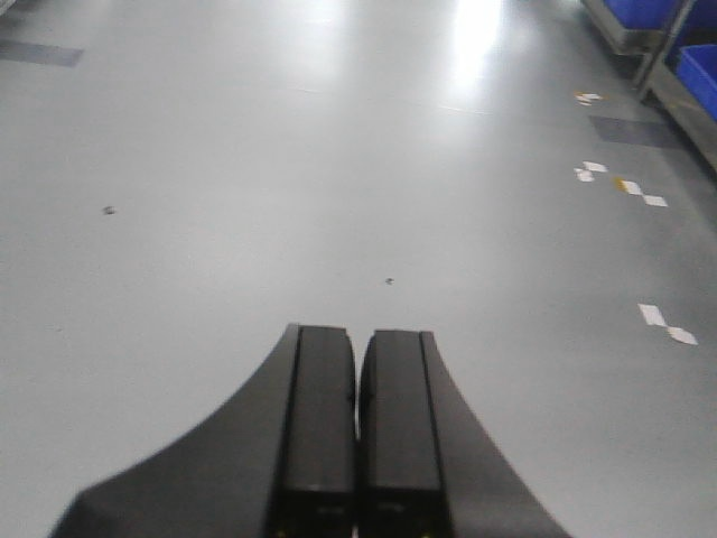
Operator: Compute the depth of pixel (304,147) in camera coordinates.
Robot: 5.8 feet
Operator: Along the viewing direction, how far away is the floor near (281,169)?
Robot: 5.5 feet
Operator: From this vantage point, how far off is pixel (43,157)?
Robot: 5.1 feet
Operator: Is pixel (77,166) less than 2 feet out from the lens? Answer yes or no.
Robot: no
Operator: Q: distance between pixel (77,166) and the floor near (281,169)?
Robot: 1.8 feet
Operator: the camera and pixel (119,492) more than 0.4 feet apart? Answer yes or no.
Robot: no
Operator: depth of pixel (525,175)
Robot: 6.0 feet
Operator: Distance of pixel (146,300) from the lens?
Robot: 4.1 feet
